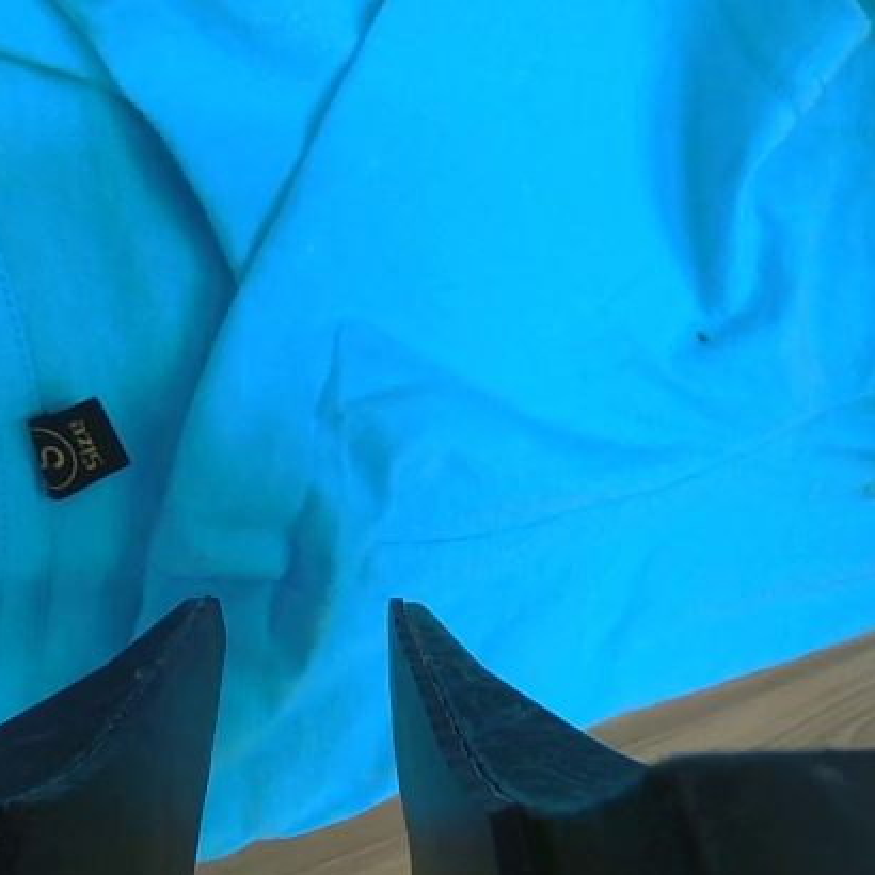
Order the small dark label at pixel (77, 442) and the t-shirt at pixel (517, 319) by distance to the camera: which is closest?
Answer:
The small dark label, it seems.
Tell me the width of the small dark label at pixel (77, 442) in the real world. In cm, please.
Answer:
I'd estimate 1.5 centimeters.
